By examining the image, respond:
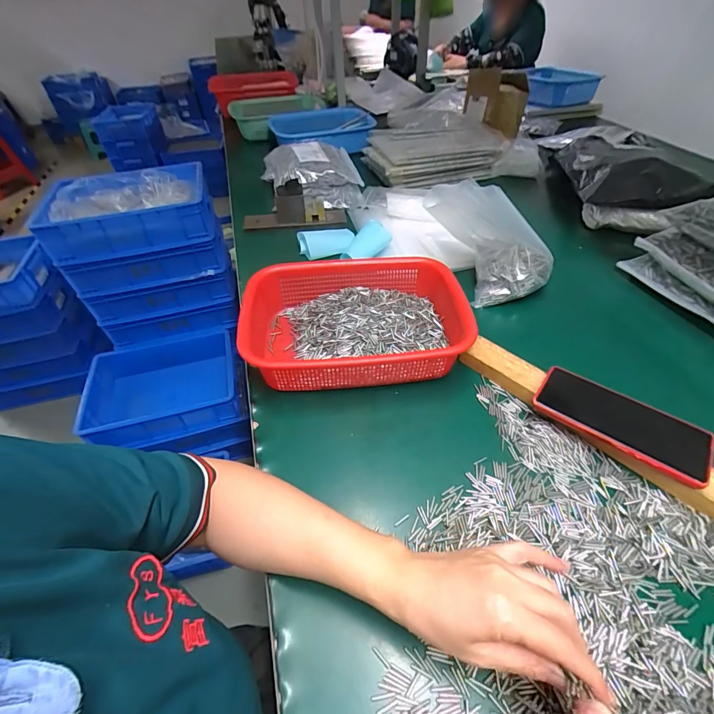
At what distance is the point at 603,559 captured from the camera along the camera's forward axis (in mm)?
329

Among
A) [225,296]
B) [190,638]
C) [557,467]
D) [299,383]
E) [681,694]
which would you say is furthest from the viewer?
[225,296]

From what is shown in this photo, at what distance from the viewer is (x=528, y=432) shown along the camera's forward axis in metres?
0.42

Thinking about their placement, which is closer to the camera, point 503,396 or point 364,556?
point 364,556

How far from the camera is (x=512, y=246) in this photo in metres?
0.57

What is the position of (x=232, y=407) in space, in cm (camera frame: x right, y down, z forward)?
(-35.7, 14.6, 106.5)

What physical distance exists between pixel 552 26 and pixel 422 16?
3.315ft

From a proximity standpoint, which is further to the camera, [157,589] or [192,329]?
[192,329]

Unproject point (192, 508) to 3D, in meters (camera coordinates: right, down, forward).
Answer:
(-0.134, 0.124, 0.303)

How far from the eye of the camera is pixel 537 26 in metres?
1.52

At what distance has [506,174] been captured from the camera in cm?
89.6

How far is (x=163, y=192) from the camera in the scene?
3.269ft

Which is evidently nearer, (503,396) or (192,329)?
(503,396)

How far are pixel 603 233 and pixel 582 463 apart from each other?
0.54 meters

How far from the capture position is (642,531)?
1.125 ft

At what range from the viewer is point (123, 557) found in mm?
223

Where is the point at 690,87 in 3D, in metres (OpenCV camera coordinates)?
(1.021, -0.825, 1.132)

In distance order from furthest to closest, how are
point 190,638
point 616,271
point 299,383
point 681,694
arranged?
point 616,271, point 299,383, point 681,694, point 190,638

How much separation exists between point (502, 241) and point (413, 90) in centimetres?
102.7

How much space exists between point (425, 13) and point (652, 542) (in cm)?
142.1

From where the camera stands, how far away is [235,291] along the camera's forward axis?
3.853ft

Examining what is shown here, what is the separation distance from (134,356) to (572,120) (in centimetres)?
156.6
